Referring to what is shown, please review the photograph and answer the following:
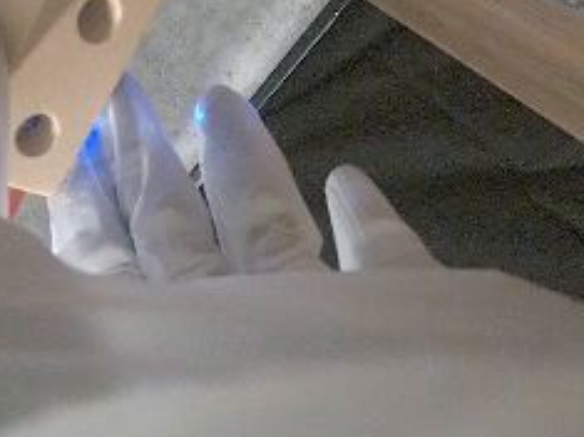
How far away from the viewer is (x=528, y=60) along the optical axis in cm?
49.0

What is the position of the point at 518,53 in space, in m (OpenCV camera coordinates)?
(0.170, -0.119, 0.491)

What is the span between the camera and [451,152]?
659 millimetres

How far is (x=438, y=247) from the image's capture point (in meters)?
0.64

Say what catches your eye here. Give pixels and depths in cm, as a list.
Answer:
- wooden block [55, 36]: 11.4 cm

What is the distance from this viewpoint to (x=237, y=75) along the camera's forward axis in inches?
33.92

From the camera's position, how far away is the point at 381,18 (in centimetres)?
76.4

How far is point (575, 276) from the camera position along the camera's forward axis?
1.816ft

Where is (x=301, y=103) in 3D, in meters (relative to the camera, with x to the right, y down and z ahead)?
(0.006, -0.149, 0.811)

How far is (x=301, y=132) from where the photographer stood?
79.7cm

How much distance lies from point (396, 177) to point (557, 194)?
0.541ft

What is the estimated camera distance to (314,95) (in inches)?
31.56

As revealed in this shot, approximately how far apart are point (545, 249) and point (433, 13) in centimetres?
23.0
